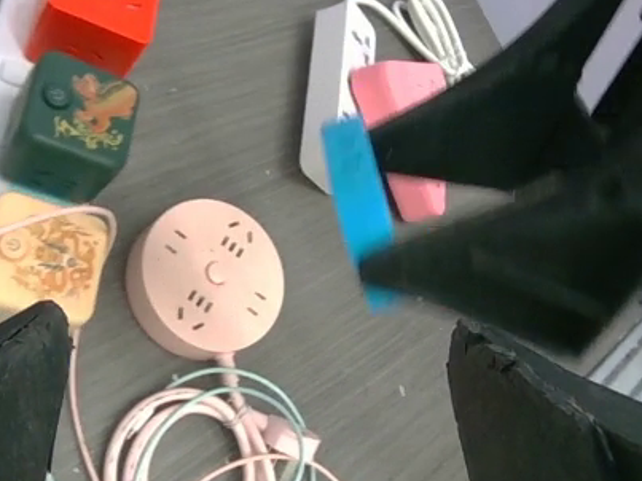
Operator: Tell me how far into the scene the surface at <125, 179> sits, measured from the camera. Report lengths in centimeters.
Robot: 44.8
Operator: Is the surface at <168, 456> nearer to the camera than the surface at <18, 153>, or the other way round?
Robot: surface at <18, 153>
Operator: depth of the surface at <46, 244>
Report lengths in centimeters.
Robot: 31.6
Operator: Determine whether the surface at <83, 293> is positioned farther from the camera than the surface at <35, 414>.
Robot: Yes
